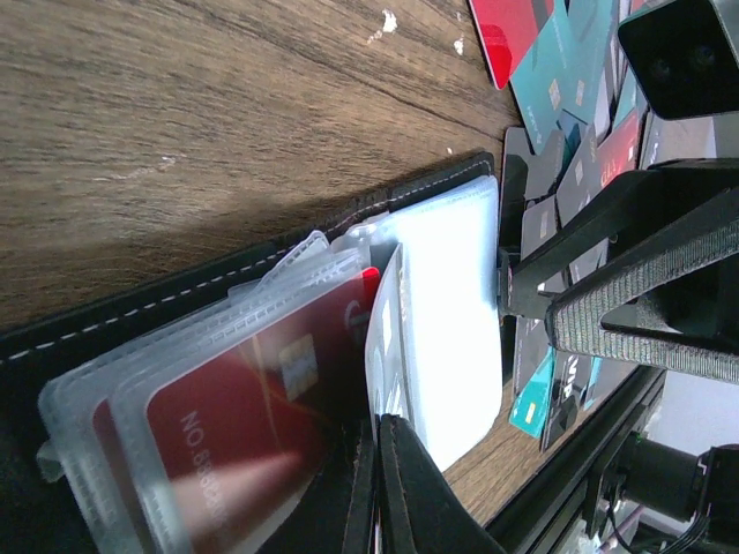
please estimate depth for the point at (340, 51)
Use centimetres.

10.1 cm.

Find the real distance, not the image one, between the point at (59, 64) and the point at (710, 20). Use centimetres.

17.3 cm.

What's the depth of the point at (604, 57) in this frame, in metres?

0.232 m.

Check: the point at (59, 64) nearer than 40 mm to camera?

No.

